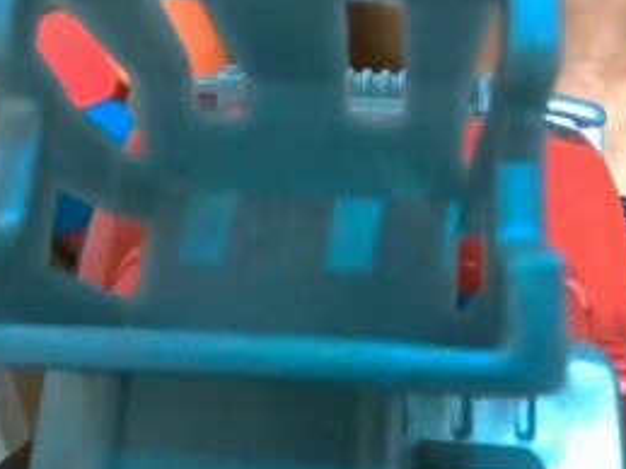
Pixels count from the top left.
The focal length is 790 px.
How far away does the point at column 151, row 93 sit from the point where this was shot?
approx. 0.069 m
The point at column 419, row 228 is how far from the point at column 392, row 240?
approx. 0.003 m
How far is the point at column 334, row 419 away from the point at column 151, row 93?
approx. 0.032 m
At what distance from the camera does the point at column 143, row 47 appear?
approx. 0.065 m
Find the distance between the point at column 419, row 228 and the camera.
approx. 0.070 m
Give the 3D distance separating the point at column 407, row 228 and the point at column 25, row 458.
approx. 0.046 m
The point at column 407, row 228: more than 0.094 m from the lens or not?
nope
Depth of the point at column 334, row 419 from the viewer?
approx. 0.064 m
